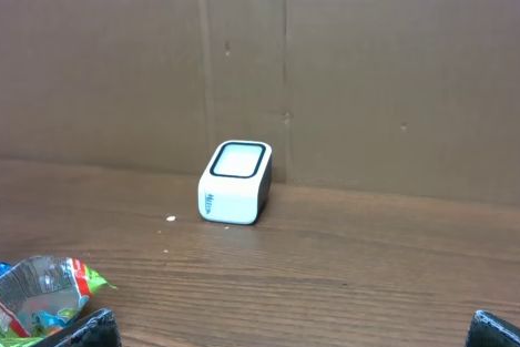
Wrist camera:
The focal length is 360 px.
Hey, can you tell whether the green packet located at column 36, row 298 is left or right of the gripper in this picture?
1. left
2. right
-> 1. left
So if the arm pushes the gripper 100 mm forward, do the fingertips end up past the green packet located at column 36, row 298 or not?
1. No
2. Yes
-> 1. No
